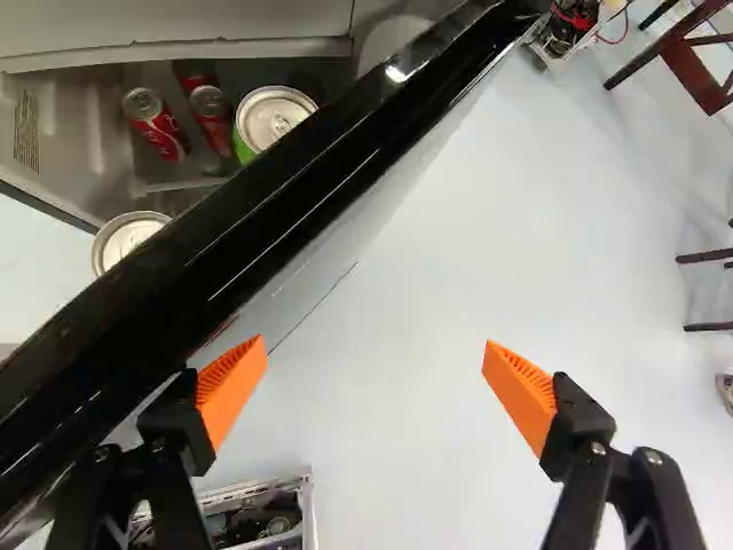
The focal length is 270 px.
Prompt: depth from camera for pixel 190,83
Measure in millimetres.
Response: Estimated at 403 millimetres.

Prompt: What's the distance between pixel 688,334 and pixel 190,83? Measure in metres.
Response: Around 2.10 metres.

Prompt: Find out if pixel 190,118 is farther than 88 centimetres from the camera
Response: Nope.

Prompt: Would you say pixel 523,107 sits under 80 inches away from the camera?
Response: Yep.

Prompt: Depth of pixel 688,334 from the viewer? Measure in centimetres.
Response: Maybe 131 centimetres.

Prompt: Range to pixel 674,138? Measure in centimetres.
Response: Looks like 149 centimetres.

